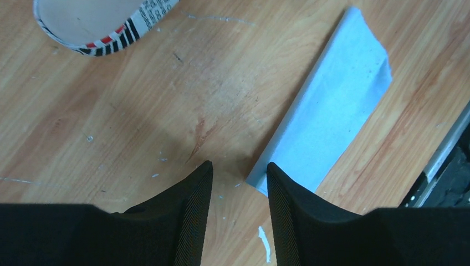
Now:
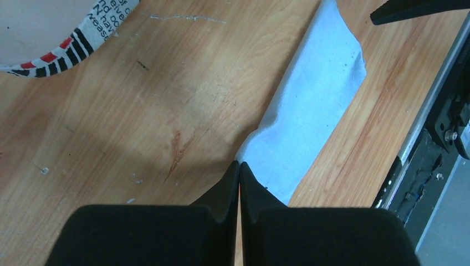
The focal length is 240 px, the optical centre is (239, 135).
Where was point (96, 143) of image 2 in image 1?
[132, 120]
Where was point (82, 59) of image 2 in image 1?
[130, 43]
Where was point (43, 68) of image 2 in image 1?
[101, 48]
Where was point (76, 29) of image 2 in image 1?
[128, 19]
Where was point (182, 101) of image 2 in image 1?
[209, 92]
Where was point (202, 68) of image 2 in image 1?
[229, 64]
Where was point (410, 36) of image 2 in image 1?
[446, 48]
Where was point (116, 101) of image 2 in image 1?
[152, 86]
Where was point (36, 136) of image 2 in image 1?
[87, 109]
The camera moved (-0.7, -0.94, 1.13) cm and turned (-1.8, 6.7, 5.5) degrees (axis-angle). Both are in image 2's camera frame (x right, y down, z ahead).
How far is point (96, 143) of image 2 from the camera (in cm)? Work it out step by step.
Match in image 1: (132, 120)
Lens distortion: small
Corrected for the turn = (132, 120) rotated by (1.8, -6.7, -5.5) degrees = (95, 124)
Disparity in y = 124 - 143 = -19 px
Pixels from centre = 124 - 135 = -11 px
Depth = (focal length * move down - pixels from centre * move ahead) / disparity = (240 * (-0.94) - (-11) * 1.13) / (-19) = (-225.6 - (-12.43)) / (-19) = -213.17 / (-19) = 11.2 cm
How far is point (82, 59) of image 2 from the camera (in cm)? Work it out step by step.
Match in image 1: (130, 43)
Lens distortion: small
Corrected for the turn = (130, 43) rotated by (1.8, -6.7, -5.5) degrees = (83, 41)
Disparity in y = 41 - 59 = -18 px
Pixels from centre = 41 - 135 = -94 px
Depth = (focal length * move down - pixels from centre * move ahead) / disparity = (240 * (-0.94) - (-94) * 1.13) / (-18) = (-225.6 - (-106.22)) / (-18) = -119.38 / (-18) = 6.6 cm
